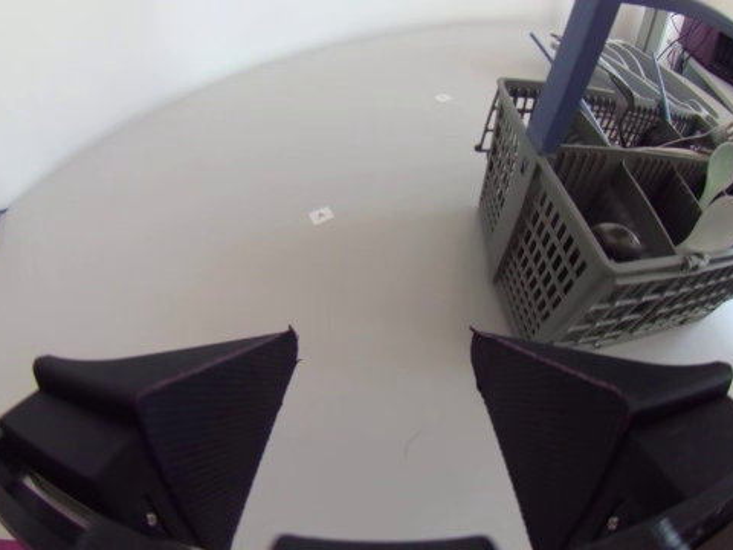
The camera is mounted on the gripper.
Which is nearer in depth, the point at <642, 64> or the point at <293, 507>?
point at <293, 507>
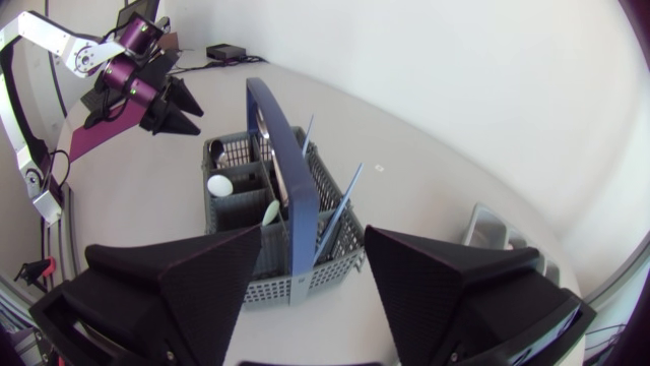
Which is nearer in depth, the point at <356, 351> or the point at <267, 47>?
point at <356, 351>
